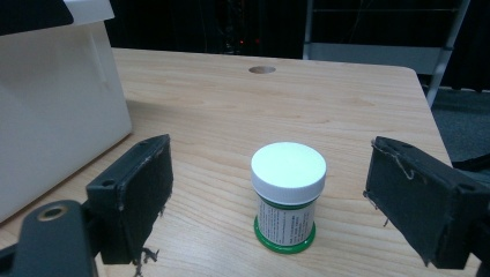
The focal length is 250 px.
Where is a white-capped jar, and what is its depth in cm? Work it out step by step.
Pixel: (288, 164)
Edges: (288, 142), (288, 253)
Size in the image = 253 - 142 = 111 px
Physical size ~ 6.5 cm
Depth = focal length * physical size / size in the image = 250 * 6.5 / 111 = 14.6 cm
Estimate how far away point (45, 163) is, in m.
0.193
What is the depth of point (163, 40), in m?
2.043
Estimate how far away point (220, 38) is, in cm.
193.4
